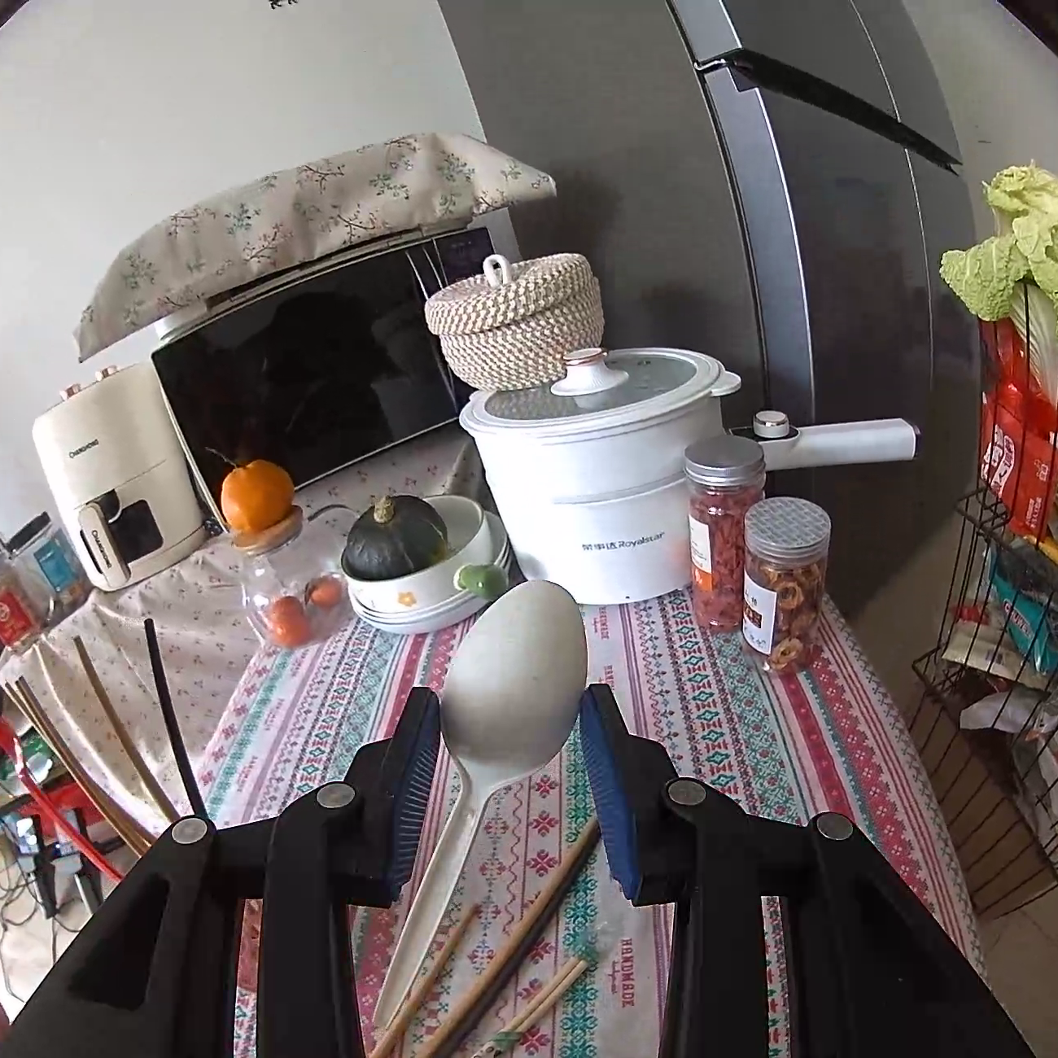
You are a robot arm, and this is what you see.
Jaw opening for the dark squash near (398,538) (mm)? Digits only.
95
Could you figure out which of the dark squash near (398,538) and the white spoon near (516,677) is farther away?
dark squash
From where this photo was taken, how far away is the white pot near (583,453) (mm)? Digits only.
339
